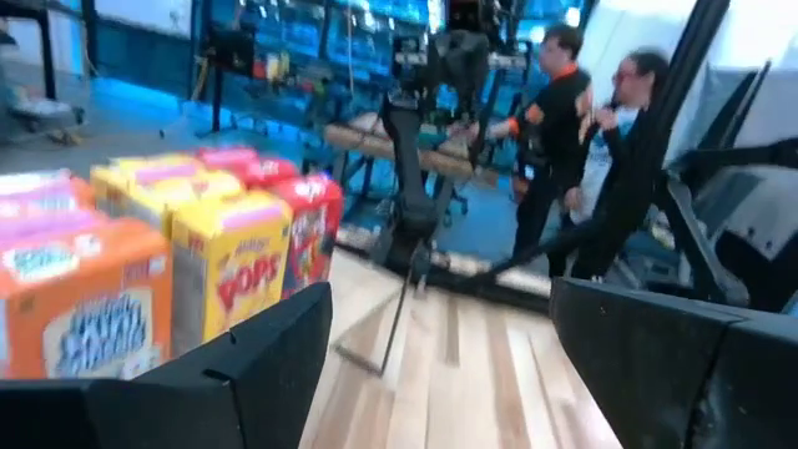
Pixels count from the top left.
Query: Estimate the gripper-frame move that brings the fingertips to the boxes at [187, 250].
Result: The gripper should go 15.0 cm to the left, 4.7 cm down and 14.4 cm forward.
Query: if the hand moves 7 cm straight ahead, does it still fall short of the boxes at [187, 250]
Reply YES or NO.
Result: YES
